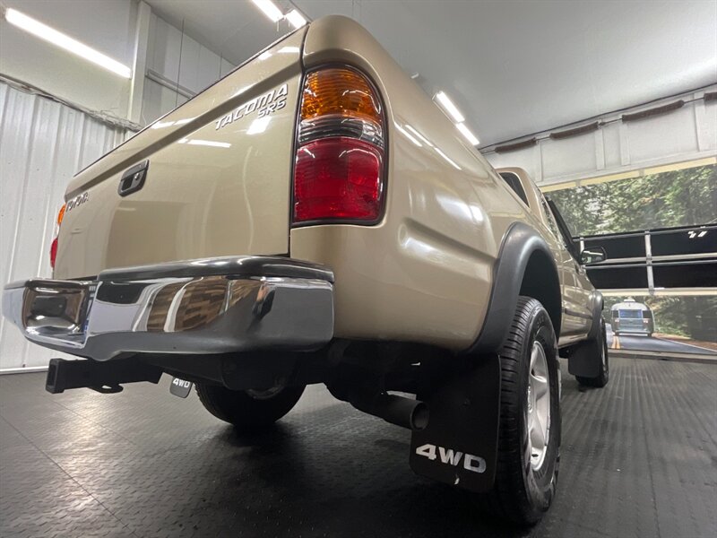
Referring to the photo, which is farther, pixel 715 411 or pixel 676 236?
pixel 676 236

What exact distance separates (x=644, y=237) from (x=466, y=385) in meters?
7.28

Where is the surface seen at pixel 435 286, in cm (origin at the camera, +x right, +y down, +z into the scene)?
(19, 4, 92)

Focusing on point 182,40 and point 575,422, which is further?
point 182,40

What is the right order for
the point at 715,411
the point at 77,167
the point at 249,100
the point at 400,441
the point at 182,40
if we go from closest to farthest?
the point at 249,100
the point at 400,441
the point at 715,411
the point at 77,167
the point at 182,40

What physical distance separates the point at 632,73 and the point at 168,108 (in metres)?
7.71

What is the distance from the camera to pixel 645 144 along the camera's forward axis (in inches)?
282

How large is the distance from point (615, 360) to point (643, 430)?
4317 millimetres

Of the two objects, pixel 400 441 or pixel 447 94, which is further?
pixel 447 94

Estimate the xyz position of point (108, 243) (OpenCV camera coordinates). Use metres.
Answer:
(-0.83, -0.09, 1.23)

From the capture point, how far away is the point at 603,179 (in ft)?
24.7

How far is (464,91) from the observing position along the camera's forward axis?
6.95 meters

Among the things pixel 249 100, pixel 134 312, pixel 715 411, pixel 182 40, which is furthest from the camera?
pixel 182 40

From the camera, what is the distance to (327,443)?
2.01 meters

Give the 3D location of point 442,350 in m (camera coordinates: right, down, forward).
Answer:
(0.24, 0.23, 1.04)

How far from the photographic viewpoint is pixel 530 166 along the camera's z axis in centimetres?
840

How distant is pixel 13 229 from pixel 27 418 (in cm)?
294

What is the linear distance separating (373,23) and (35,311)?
5.99 m

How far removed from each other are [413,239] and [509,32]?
611cm

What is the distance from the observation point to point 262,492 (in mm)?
1453

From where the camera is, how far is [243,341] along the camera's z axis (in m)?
0.58

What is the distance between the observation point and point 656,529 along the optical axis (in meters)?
1.20

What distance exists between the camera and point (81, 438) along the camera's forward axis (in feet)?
6.77
